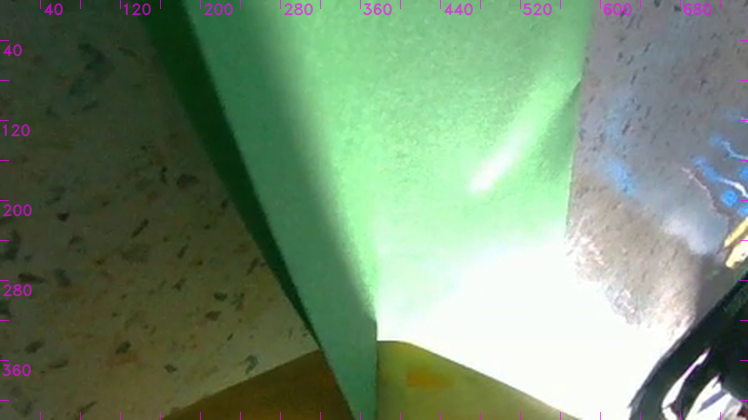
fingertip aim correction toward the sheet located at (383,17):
right: 1 mm, up: 44 mm
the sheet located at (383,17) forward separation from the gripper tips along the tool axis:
18 mm
